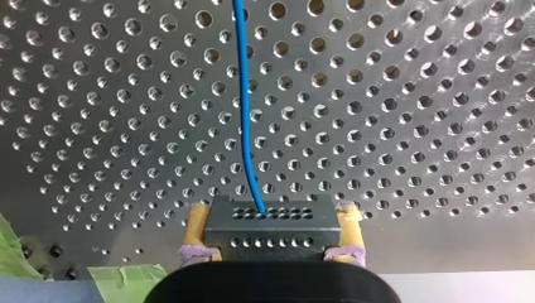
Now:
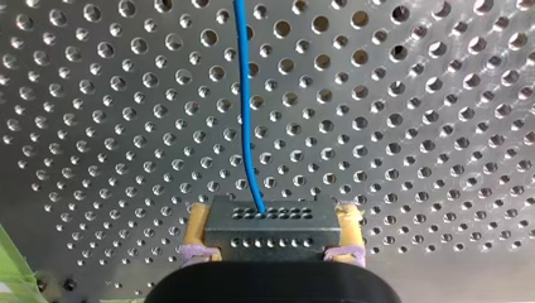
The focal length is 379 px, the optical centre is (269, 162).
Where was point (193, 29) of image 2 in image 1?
out of view
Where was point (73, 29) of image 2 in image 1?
out of view
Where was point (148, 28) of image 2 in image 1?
out of view
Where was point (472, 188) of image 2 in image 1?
[470, 149]
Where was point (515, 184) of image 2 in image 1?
[515, 144]
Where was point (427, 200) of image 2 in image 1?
[423, 161]
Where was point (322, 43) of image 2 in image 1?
out of view
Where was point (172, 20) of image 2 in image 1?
out of view
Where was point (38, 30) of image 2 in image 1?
out of view
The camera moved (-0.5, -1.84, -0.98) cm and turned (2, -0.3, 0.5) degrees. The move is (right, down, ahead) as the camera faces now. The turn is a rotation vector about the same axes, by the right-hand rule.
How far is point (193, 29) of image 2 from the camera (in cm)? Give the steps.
In image 1: out of view, so can't triangulate
Depth by eye ≈ 20.4 cm
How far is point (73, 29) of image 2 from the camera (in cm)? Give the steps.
In image 1: out of view, so can't triangulate
Depth by eye ≈ 20.8 cm
